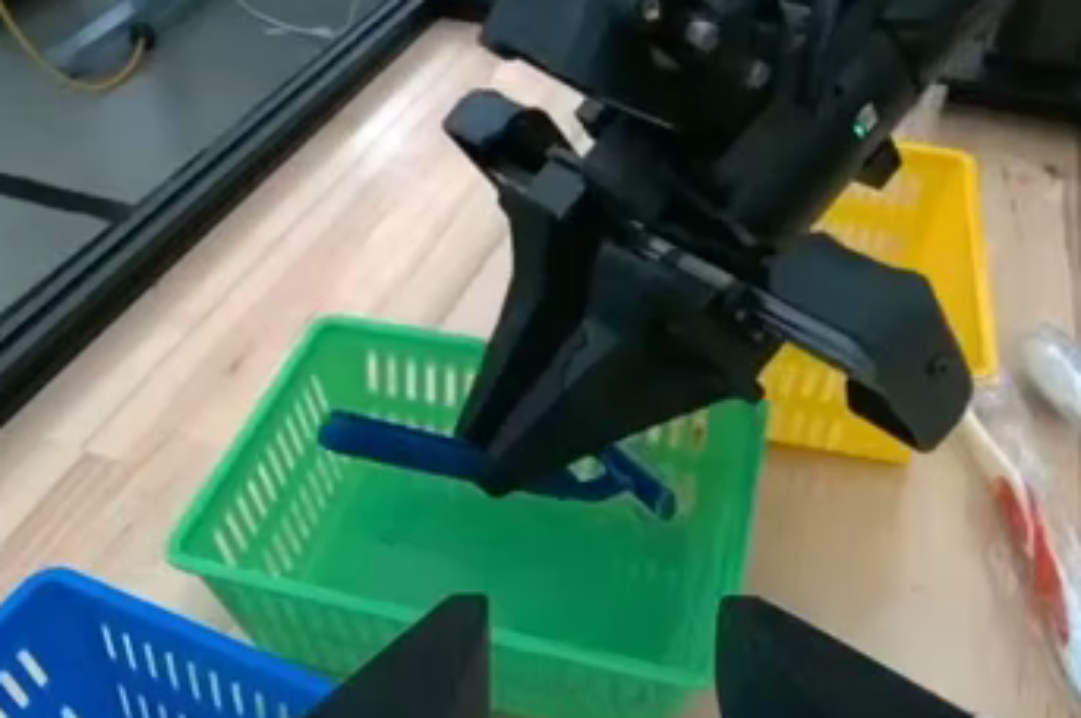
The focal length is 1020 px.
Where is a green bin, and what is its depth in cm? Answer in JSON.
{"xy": [329, 540], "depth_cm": 34.6}
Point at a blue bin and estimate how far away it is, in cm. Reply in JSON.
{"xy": [99, 703], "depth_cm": 28.5}
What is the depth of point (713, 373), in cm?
26.6
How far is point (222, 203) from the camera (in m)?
0.49
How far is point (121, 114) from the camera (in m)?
2.36
